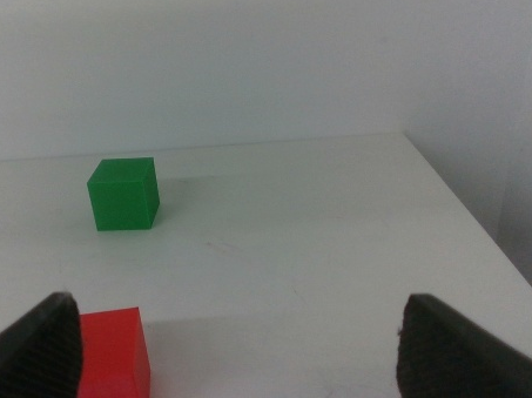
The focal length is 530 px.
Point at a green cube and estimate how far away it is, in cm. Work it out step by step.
Location: (123, 195)
Endpoints: (122, 158), (125, 231)
Size in the image = √((125 - 122)² + (231 - 158)²) = 73 px
Actual size ≈ 7.0 cm
Depth = focal length × actual size / size in the image = 530 × 7.0 / 73 = 50.8 cm
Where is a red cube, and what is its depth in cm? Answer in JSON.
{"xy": [112, 351], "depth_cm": 27.0}
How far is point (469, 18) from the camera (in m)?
0.582
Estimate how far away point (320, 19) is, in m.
0.583
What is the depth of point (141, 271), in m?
0.424
